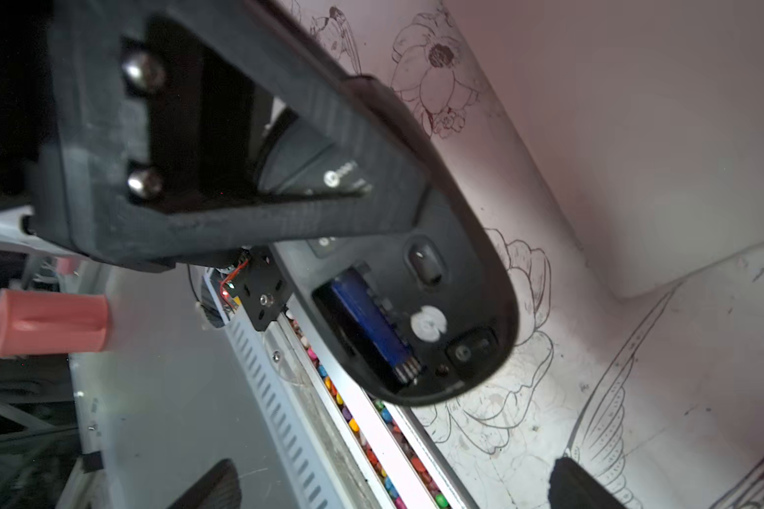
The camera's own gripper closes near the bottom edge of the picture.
(1) Needed: the hand-frame displacement taking the fingertips to the blue battery seen at (370,327). Give it in centimeters.
Solution: left: 0.8 centimeters, up: 3.4 centimeters and forward: 2.1 centimeters
